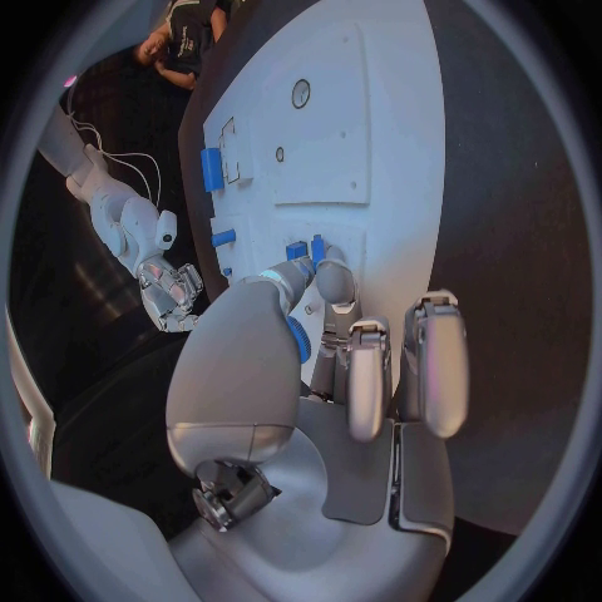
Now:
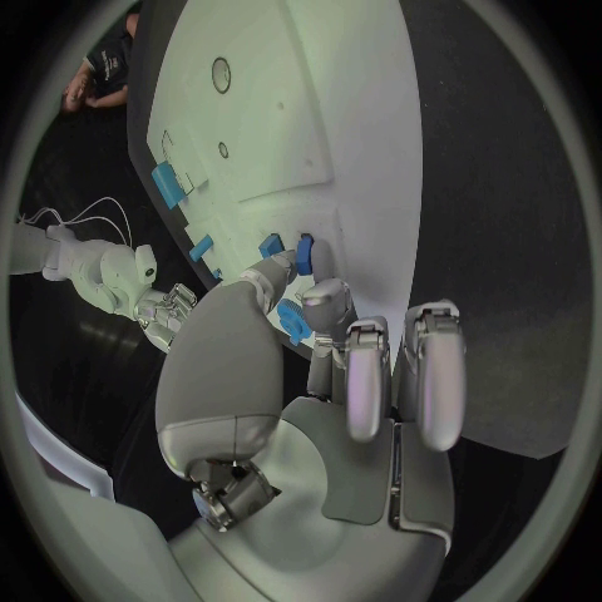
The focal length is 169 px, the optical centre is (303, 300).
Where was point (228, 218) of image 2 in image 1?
[259, 220]
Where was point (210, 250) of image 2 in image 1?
[229, 244]
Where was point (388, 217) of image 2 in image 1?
[407, 246]
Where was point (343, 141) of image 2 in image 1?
[382, 176]
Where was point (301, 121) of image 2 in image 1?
[355, 150]
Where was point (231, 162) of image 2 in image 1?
[283, 167]
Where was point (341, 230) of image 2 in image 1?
[365, 251]
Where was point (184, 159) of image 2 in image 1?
[239, 150]
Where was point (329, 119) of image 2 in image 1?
[375, 157]
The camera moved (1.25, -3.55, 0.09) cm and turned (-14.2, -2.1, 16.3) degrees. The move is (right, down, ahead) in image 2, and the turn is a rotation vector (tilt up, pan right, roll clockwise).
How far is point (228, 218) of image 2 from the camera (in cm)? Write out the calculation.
Same point in image 1: (259, 220)
Lens distortion: too large to triangulate
Depth: about 19.0 cm
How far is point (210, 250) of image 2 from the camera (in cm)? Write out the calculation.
Same point in image 1: (229, 244)
Lens distortion: too large to triangulate
Depth: about 26.4 cm
